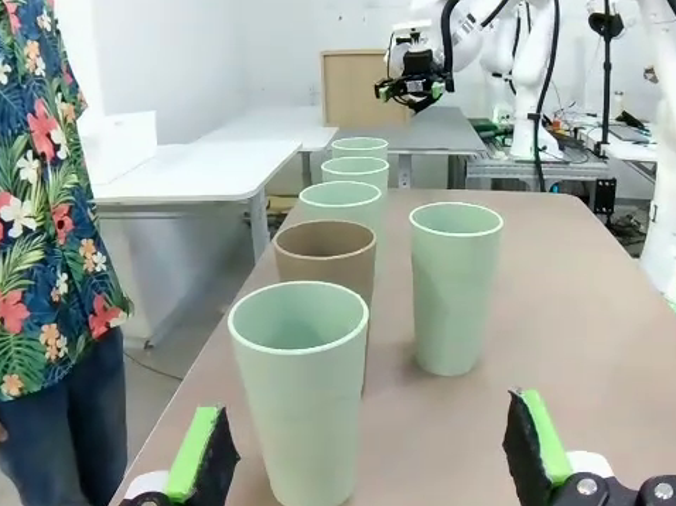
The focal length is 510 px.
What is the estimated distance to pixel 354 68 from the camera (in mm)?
2276

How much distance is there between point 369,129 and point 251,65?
1.570m

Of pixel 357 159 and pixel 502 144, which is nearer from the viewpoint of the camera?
pixel 357 159

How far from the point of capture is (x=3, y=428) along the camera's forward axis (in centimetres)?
56.8

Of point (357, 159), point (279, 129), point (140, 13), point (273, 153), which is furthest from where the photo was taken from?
point (279, 129)

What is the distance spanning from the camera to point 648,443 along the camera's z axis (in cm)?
38.7

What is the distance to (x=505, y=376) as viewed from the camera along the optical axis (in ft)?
1.631

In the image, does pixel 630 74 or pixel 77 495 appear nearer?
pixel 77 495

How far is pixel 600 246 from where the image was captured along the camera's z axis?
0.789 meters

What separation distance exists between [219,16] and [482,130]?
1.809 meters

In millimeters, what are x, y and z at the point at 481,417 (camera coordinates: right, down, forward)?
(133, 151, 445)

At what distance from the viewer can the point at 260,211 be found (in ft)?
4.487

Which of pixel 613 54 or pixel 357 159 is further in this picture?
pixel 613 54

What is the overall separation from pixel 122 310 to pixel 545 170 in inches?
69.60

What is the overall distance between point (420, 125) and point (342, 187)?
6.190 feet

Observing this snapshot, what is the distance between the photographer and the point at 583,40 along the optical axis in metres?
2.708

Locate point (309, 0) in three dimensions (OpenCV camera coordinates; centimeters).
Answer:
(-19.1, -178.0, 331.9)

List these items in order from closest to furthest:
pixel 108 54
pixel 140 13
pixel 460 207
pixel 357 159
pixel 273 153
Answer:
pixel 460 207 → pixel 357 159 → pixel 273 153 → pixel 108 54 → pixel 140 13

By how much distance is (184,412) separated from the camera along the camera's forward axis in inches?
18.09

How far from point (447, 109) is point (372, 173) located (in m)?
2.339

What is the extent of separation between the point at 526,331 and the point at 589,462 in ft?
1.654

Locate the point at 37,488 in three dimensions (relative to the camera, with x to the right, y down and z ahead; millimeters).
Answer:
(-476, 377, 659)

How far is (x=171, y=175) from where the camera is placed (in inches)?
52.28
